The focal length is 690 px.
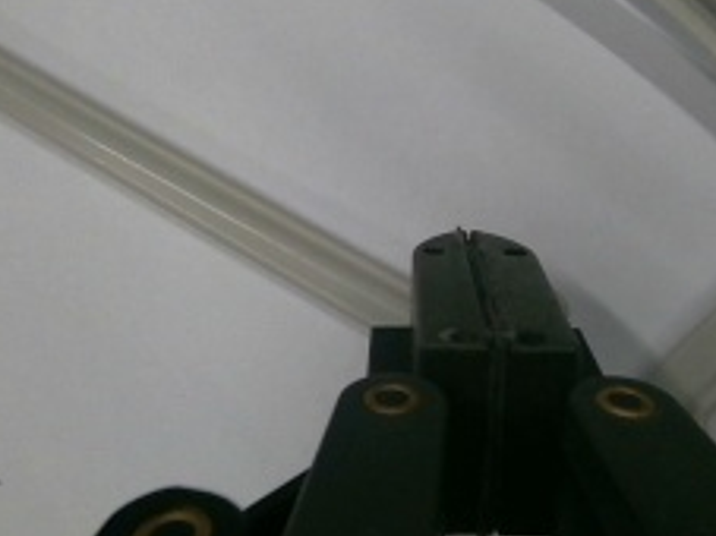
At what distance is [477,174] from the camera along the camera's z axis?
127 millimetres

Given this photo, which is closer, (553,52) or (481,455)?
(481,455)

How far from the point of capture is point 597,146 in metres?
0.125

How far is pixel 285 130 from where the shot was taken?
13.6 centimetres

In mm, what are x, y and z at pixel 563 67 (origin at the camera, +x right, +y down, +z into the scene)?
(40, -40, 131)

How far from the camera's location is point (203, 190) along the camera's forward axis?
134 millimetres

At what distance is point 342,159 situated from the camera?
13.2 centimetres

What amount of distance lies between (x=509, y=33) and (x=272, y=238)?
0.206ft

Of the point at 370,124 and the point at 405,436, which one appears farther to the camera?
the point at 370,124

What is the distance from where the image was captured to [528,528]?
0.076 m

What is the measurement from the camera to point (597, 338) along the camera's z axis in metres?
0.115

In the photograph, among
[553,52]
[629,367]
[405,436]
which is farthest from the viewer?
[553,52]

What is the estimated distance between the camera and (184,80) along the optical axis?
0.469 feet

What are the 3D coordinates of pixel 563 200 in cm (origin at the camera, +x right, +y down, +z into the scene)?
(3.7, -1.2, 12.3)

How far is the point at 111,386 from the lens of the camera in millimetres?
125

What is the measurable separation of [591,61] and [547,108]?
14mm

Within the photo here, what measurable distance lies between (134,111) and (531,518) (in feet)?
0.364

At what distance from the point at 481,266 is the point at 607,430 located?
33 millimetres

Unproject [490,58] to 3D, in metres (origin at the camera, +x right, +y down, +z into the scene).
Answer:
(0.027, -0.042, 0.134)

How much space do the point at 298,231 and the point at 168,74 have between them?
4.7 cm

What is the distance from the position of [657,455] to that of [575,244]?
0.213 ft

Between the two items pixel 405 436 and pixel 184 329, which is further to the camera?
pixel 184 329

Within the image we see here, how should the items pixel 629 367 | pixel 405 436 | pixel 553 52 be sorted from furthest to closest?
pixel 553 52, pixel 629 367, pixel 405 436
